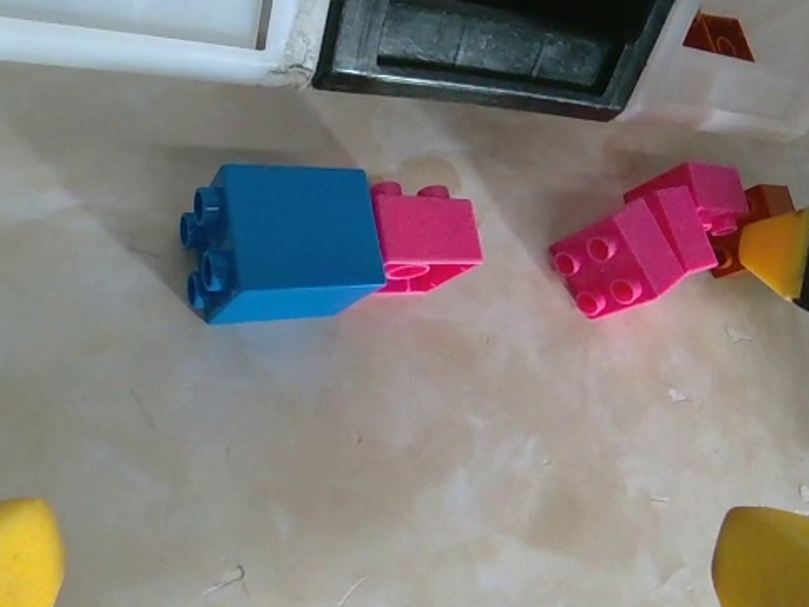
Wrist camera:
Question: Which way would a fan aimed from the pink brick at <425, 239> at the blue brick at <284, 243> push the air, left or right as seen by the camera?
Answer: left

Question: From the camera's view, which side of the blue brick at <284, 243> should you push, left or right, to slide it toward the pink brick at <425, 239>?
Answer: left

